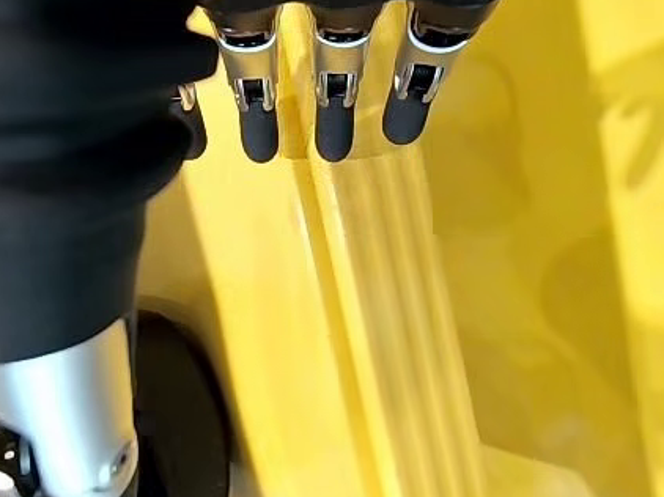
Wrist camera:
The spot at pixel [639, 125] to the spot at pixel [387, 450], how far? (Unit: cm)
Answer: 38.6
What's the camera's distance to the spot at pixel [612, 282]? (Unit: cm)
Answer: 47.0
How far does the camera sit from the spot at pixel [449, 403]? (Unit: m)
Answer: 0.179
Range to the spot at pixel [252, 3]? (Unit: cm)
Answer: 8.4
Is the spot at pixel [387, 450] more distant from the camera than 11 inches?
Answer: No.
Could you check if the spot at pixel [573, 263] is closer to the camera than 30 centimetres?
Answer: No.
